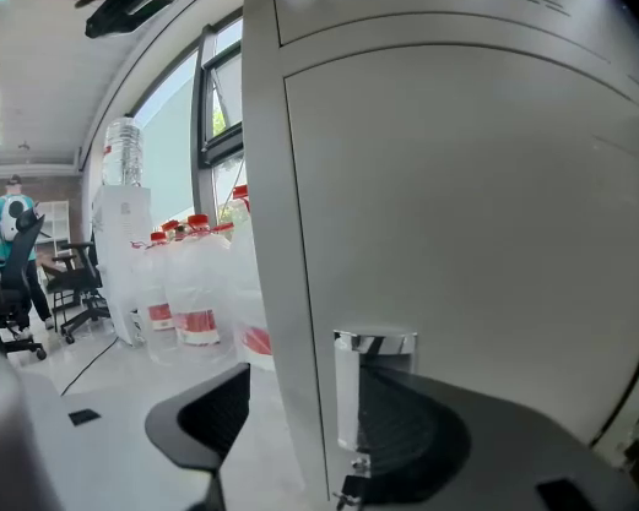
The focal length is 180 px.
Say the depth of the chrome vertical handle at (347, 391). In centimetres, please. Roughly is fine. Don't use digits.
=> nine centimetres
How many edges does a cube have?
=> A cube has 12 edges.
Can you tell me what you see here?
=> A black gripper is in front of a grey cabinet door with a shiny handle, with large clear bottles with red caps, office chairs and a person in the bright room to the left.
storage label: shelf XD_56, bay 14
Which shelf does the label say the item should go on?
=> It should go on shelf XD_56.
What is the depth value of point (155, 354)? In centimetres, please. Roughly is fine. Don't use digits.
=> fifty-one centimetres
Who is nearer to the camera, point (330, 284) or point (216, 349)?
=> point (330, 284)
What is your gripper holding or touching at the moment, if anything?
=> Possibly the cabinet door's handle
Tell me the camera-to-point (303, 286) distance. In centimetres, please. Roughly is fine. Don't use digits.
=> nine centimetres
